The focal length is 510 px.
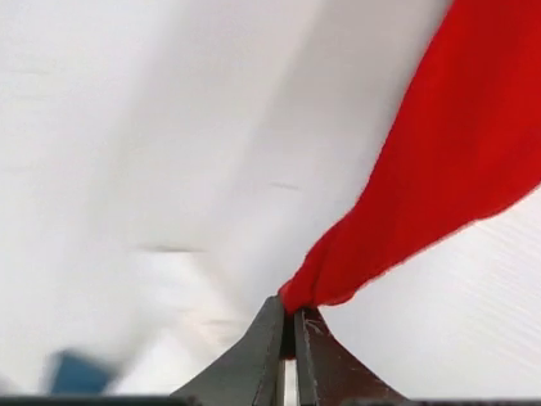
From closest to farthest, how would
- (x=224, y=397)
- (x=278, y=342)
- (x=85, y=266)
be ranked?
(x=224, y=397) → (x=278, y=342) → (x=85, y=266)

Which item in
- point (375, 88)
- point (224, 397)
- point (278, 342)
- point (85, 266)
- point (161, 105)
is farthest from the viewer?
point (85, 266)

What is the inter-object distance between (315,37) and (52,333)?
11.87 inches

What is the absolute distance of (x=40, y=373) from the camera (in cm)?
41.6

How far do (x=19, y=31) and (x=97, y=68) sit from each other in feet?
0.208

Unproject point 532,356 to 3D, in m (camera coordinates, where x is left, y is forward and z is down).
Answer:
(-0.157, 0.286, 0.092)

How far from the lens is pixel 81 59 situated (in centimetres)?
34.7

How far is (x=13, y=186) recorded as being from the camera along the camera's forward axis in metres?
0.386

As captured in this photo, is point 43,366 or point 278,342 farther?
point 43,366

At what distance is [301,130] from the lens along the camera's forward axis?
0.308 m

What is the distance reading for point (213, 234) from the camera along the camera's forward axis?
0.339 m

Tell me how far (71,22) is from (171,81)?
8.0 cm

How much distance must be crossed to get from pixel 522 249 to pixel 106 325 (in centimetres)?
29.6

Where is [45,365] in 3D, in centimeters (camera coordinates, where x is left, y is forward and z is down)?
(18.5, 41.1, 13.4)

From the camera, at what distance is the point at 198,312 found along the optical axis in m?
0.344

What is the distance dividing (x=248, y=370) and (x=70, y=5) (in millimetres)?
323

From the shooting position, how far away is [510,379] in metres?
0.292

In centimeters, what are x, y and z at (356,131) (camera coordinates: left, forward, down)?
(-5.0, 29.7, -4.1)

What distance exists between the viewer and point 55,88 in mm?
357

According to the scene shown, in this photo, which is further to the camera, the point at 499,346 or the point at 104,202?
the point at 104,202

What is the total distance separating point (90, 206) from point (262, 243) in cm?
13.1

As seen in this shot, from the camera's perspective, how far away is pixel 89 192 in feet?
1.196

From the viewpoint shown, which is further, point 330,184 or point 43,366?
point 43,366
